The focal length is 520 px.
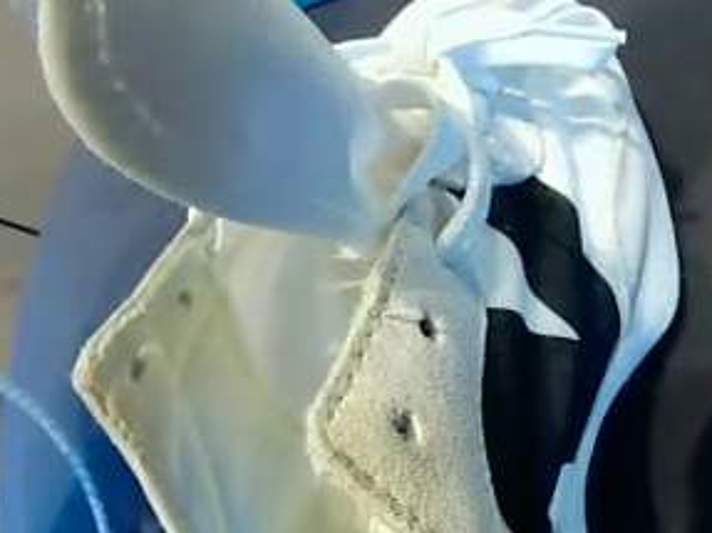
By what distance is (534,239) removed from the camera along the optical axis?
4.43 inches

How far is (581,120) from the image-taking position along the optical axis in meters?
0.123

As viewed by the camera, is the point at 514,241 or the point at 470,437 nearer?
the point at 470,437

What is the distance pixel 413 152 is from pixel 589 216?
4.7 cm

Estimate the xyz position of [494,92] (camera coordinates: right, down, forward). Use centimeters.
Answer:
(3.1, -4.3, 12.0)

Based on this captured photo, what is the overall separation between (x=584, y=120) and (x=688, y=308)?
0.242 ft

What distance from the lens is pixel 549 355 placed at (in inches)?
4.19

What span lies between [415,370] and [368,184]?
0.119 feet

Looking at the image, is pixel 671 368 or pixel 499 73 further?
pixel 671 368

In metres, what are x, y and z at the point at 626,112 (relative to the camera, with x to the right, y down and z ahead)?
(0.069, -0.046, 0.125)

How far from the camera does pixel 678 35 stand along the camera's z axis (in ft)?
0.590

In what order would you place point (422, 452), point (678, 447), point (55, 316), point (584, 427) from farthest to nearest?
point (55, 316)
point (678, 447)
point (584, 427)
point (422, 452)

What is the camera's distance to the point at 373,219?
0.100m

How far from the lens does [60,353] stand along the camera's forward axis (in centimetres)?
48.5

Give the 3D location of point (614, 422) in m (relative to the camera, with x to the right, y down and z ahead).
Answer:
(0.082, 0.049, 0.147)

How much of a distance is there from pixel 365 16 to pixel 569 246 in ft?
0.859

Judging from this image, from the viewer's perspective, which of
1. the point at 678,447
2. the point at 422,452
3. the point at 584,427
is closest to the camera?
the point at 422,452

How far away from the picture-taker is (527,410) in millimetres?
103

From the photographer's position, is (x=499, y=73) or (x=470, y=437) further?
(x=499, y=73)

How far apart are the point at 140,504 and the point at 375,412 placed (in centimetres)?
30.3

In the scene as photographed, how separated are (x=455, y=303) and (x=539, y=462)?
4.3 cm

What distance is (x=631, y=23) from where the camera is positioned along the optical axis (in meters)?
0.196

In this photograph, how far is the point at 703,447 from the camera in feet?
0.413
